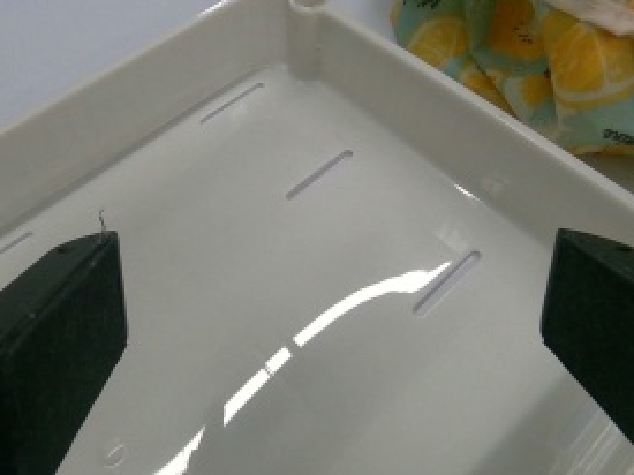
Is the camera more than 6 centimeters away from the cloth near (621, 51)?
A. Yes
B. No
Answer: A
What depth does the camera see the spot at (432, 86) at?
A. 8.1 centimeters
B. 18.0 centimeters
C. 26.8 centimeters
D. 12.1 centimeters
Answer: B
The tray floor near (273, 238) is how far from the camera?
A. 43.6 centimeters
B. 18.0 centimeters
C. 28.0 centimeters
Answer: B
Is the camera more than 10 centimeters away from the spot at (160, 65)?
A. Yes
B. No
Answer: A
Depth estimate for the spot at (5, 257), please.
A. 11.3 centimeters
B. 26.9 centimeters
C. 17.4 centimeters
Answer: C
